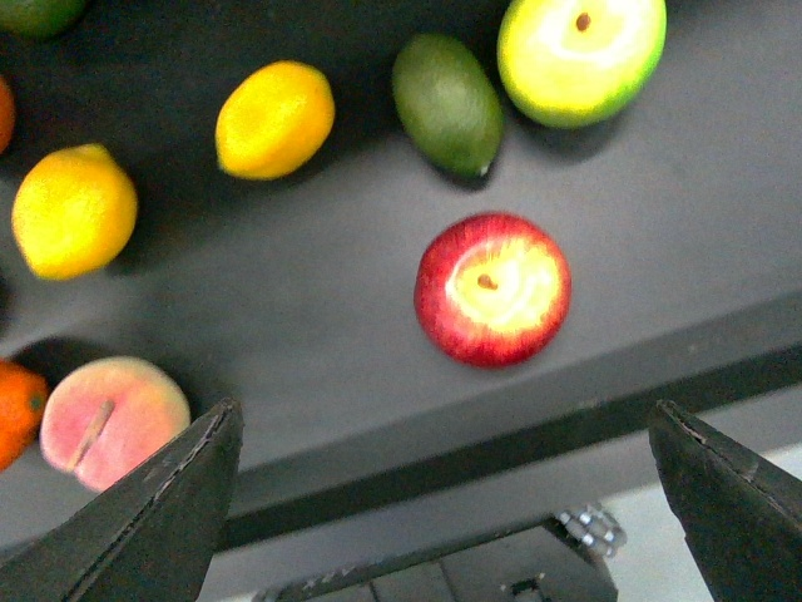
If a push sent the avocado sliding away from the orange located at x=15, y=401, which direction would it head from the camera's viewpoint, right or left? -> right
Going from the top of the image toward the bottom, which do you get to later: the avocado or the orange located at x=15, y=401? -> the orange
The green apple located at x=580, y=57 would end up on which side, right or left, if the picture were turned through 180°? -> left
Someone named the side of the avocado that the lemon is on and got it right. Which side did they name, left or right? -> left
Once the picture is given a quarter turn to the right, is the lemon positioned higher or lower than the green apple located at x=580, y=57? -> higher
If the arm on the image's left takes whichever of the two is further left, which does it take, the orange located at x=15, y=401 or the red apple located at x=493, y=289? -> the orange
